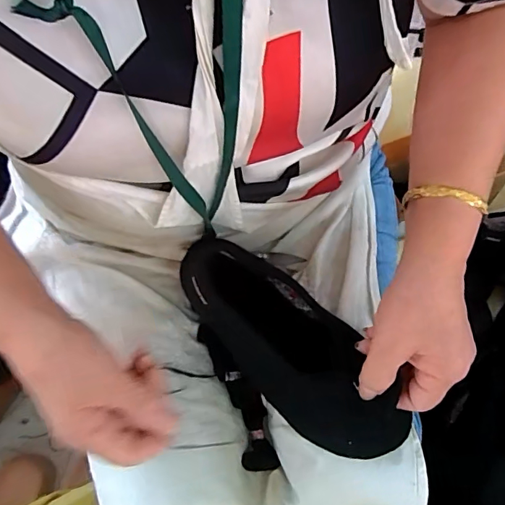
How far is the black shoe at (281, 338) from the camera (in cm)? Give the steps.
Edges: (195, 241), (276, 467)
Actual size parallel to the image plane ≈ 19.4 cm
Size in the image = √((276 - 195)² + (467 - 241)²) = 240 px
Focal length ≈ 460 px
Depth = focal length · actual size / size in the image = 460 · 19.4 / 240 = 37.2 cm
